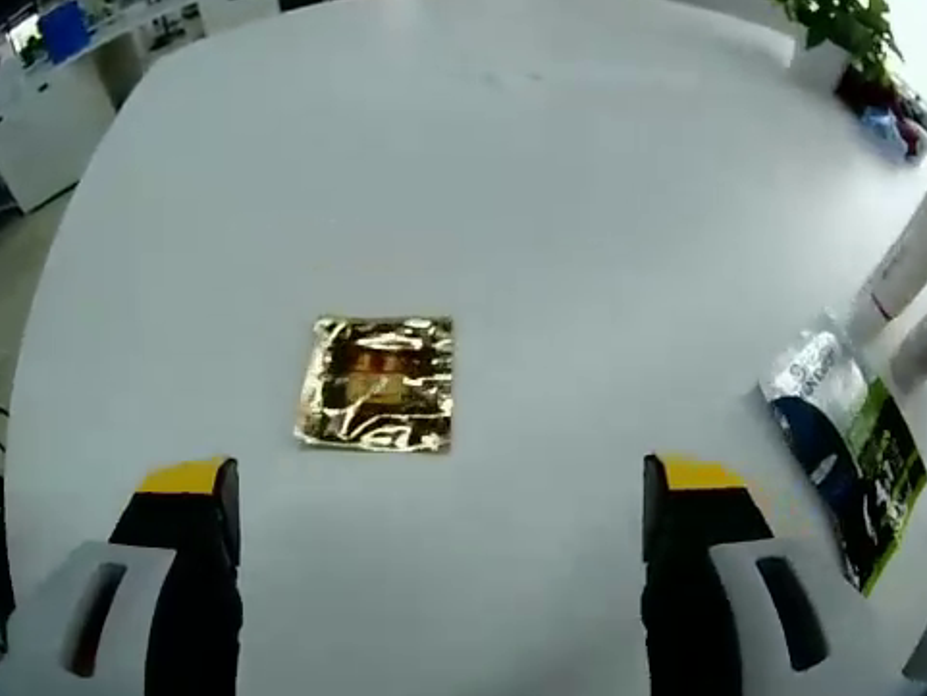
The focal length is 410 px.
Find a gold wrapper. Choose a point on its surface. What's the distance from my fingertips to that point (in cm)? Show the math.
Where the fingertips would meet: at (421, 445), depth ~ 12.4 cm
Gold wrapper: at (378, 382), depth ~ 16.9 cm
Ahead = object depth - fingertip depth = 16.9 - 12.4 = 4.5 cm
Right of the fingertips ~ -1.9 cm
Down from the fingertips ~ -1.0 cm
Total distance = sqrt(ahead**2 + right**2 + down**2) = sqrt(4.5**2 + (-1.9)**2 + (-1.0)**2) = 5.0 cm
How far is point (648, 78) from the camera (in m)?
0.379
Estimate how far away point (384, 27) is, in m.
0.491
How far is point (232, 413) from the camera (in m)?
0.160
